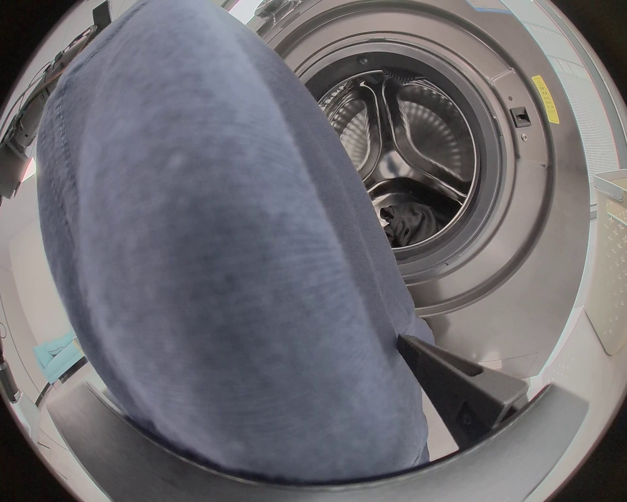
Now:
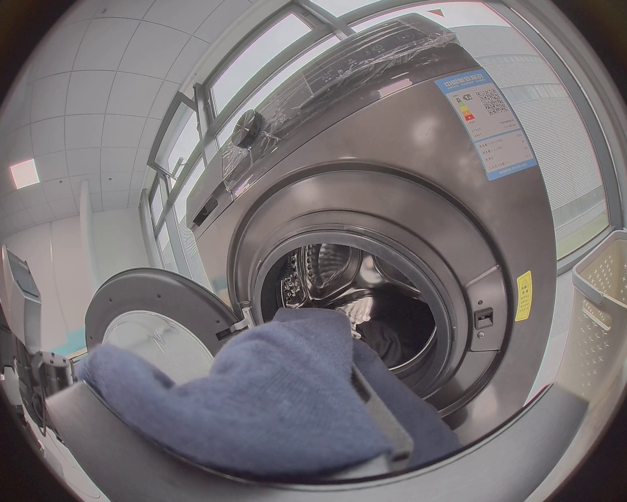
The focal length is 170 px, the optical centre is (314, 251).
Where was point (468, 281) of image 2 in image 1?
[492, 77]
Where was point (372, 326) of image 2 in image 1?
[399, 206]
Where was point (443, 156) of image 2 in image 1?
out of view
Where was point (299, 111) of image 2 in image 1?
out of view
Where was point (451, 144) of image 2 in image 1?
out of view
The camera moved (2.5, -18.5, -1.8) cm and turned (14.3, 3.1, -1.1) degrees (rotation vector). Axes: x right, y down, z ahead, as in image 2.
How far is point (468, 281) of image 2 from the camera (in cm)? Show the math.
Same point in image 1: (492, 77)
Lens distortion: too large to triangulate
Depth by eye ≈ 13.5 cm
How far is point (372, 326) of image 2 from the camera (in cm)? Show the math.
Same point in image 1: (399, 206)
Lens distortion: too large to triangulate
Depth by eye ≈ 37.4 cm
